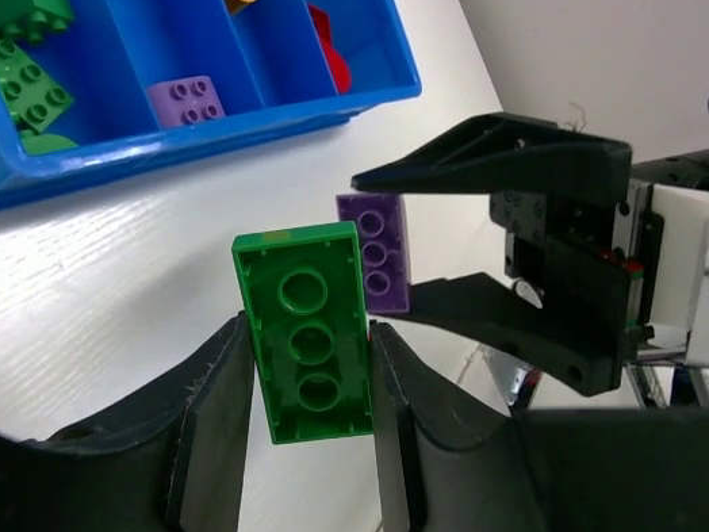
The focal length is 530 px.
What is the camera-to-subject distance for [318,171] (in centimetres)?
46.4

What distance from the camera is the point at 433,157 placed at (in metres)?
0.27

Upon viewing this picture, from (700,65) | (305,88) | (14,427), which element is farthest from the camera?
(700,65)

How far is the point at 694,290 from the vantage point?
0.18 m

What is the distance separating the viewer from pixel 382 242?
0.26 metres

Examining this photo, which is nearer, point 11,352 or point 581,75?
point 11,352

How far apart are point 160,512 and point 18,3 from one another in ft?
0.96

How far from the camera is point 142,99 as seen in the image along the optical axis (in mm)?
282

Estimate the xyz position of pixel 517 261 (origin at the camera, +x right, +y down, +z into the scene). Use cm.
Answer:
(8.8, -0.2, 29.0)

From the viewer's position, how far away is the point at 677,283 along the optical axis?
7.83 inches

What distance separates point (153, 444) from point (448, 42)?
72.9 centimetres

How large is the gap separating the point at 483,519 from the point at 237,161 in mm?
378

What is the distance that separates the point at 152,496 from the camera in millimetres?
64

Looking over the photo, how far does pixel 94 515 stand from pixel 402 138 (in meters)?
0.55

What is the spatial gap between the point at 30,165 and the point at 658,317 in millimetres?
258

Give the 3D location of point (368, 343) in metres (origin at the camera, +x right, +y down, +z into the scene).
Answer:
(0.004, 0.020, 0.138)

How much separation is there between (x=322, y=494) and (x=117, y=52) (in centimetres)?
33.3

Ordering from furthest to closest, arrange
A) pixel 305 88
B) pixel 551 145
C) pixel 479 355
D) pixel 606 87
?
pixel 606 87
pixel 479 355
pixel 305 88
pixel 551 145

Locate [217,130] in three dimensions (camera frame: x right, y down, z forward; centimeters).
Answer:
(-7.4, -7.3, 28.4)

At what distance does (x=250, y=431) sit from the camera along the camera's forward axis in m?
0.37

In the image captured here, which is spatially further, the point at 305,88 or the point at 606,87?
the point at 606,87

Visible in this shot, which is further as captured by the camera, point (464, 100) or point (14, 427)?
point (464, 100)

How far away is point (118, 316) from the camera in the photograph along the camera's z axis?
1.016ft
